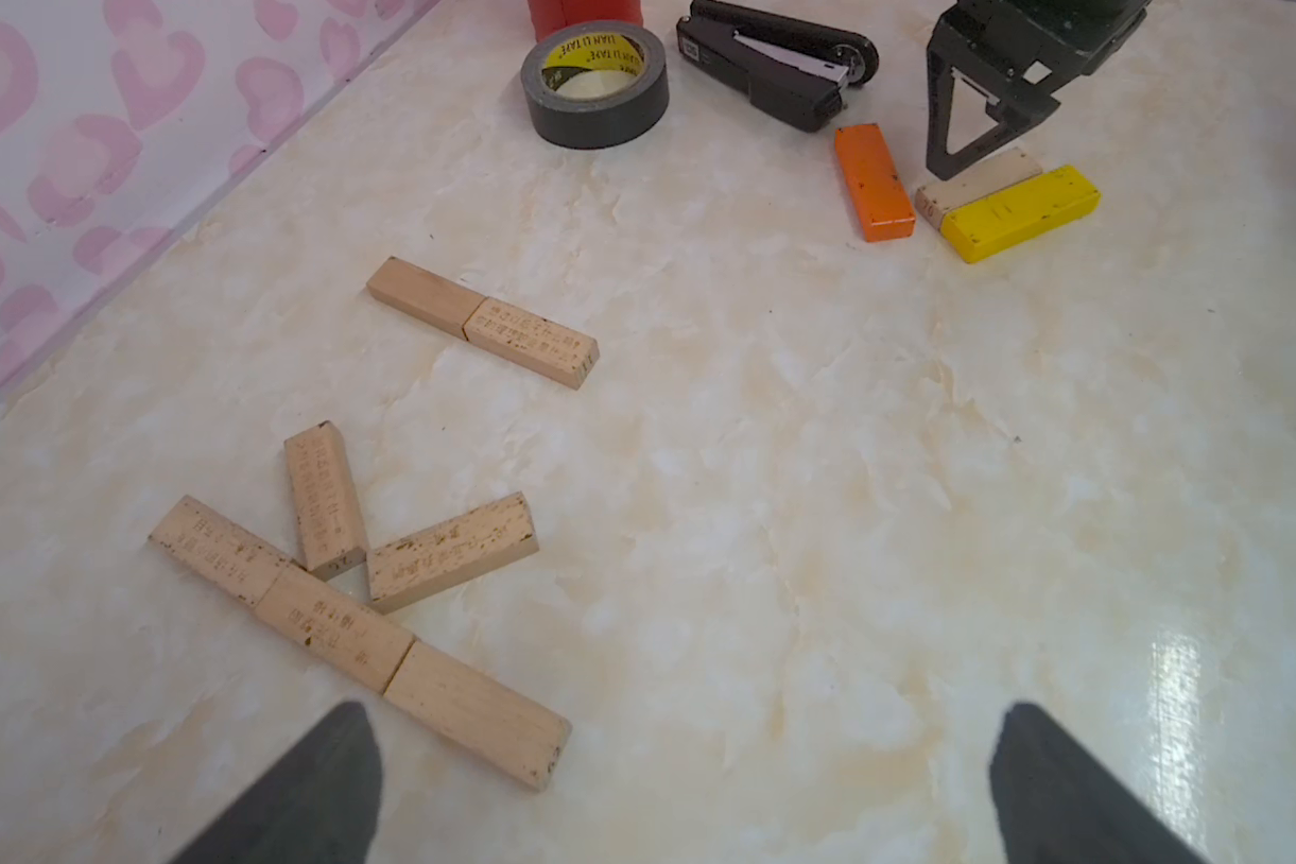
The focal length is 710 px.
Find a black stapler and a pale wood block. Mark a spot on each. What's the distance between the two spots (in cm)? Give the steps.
Black stapler: at (787, 61), depth ≈ 49.4 cm
Pale wood block: at (489, 720), depth ≈ 28.7 cm
Offset across the image ≈ 35.5 cm
Depth offset = 49.4 − 28.7 = 20.7 cm
Straight-line distance = √(offset across the image² + depth offset²) = √(35.5² + 20.7²) = 41.1 cm
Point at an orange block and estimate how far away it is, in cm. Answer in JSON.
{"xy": [879, 197], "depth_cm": 43.2}
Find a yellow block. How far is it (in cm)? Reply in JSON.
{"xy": [1056, 197], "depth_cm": 42.0}
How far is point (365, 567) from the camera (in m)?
0.341
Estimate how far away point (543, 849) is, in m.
0.271
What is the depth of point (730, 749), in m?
0.285
